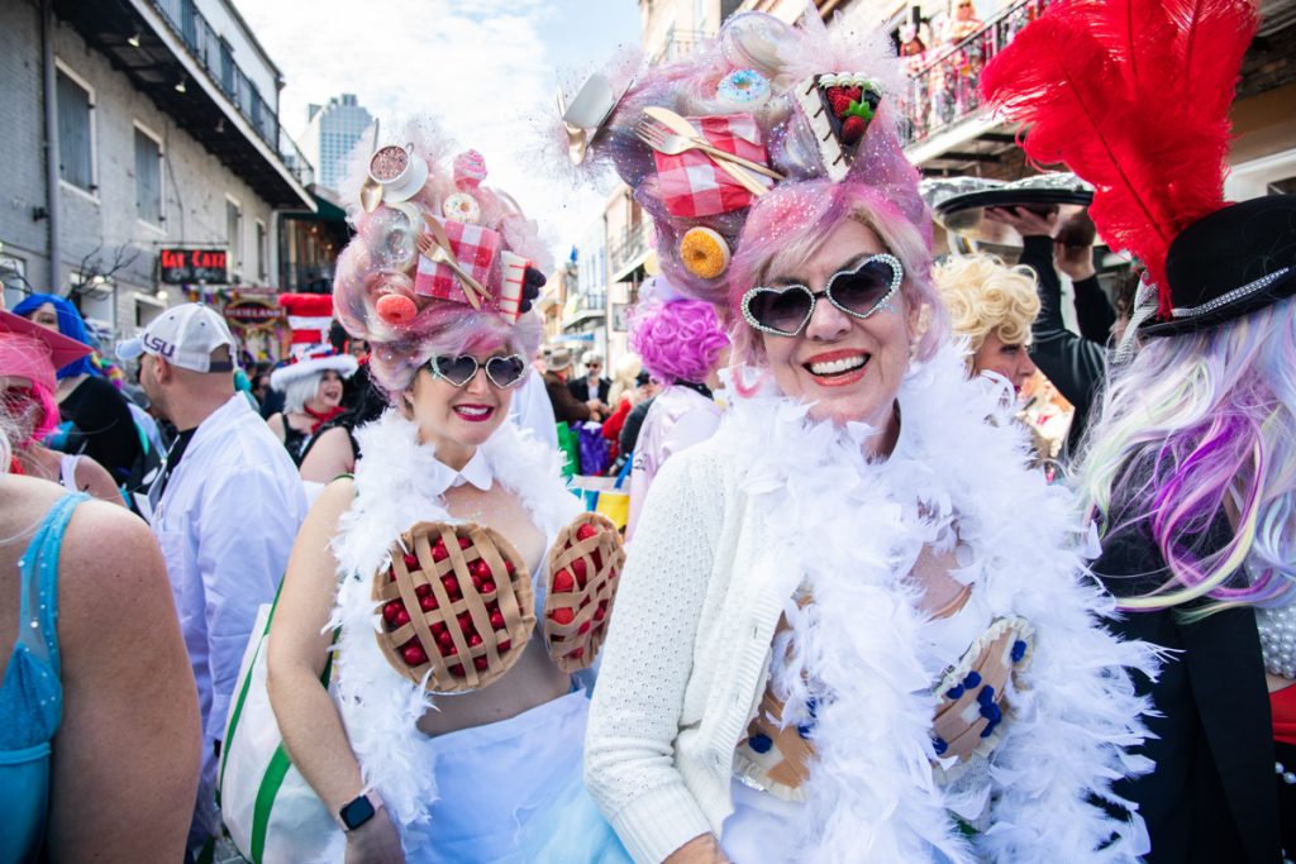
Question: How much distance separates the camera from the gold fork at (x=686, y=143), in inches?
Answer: 39.2

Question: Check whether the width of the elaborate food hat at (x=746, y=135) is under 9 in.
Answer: No

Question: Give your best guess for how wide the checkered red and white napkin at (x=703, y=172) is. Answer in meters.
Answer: 0.107

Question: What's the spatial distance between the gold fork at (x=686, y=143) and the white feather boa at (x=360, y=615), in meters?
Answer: 0.657

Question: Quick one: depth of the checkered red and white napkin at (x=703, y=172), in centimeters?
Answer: 98.8

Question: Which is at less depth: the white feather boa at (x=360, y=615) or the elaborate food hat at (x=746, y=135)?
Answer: elaborate food hat

